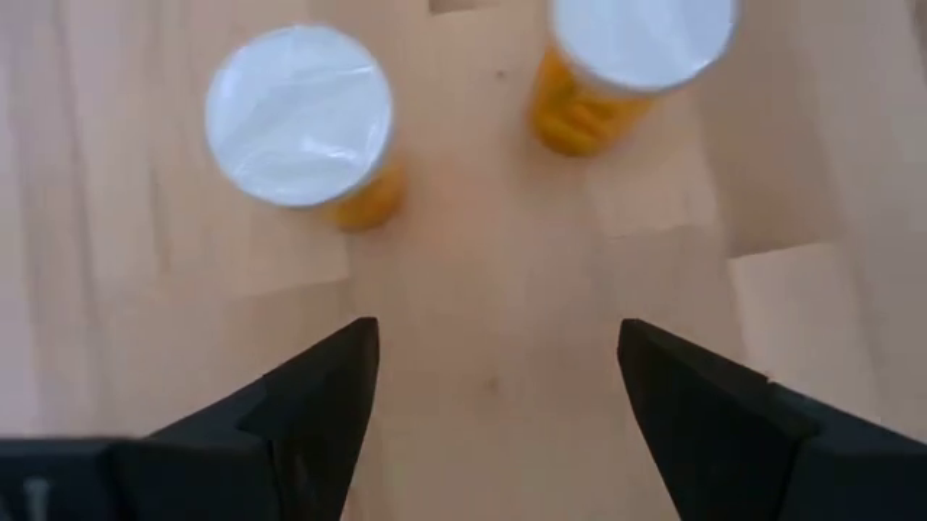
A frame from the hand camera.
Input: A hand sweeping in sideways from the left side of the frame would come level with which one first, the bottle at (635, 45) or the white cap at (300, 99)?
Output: the white cap
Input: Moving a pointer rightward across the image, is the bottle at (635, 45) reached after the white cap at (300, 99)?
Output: yes
